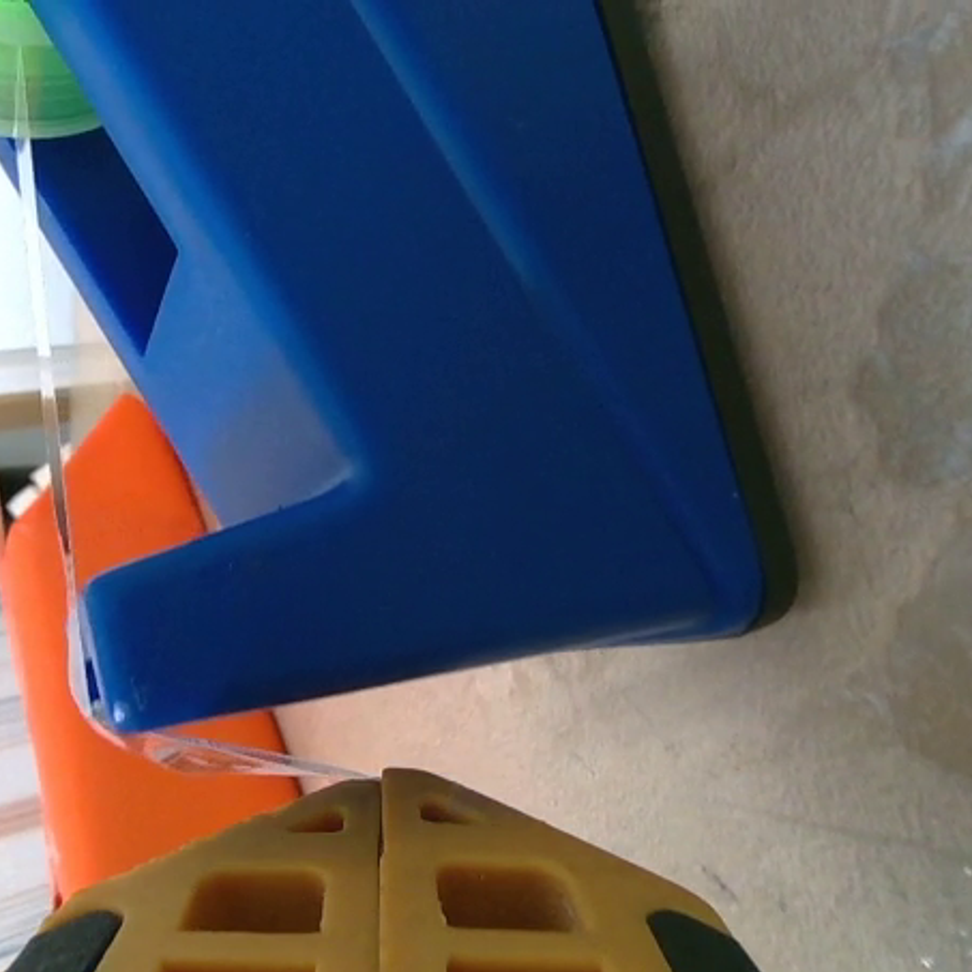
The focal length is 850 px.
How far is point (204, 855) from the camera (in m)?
0.073
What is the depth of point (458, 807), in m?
0.083
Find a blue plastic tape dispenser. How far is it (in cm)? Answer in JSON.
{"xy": [432, 322], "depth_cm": 7.6}
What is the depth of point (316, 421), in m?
0.074
